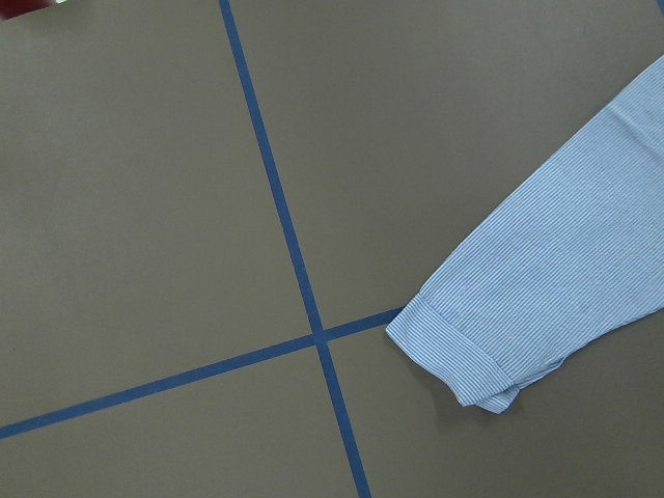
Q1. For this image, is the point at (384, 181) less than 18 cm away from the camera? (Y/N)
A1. N

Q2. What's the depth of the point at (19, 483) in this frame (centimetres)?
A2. about 41.0 cm

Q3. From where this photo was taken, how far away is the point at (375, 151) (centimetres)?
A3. about 44.4 cm

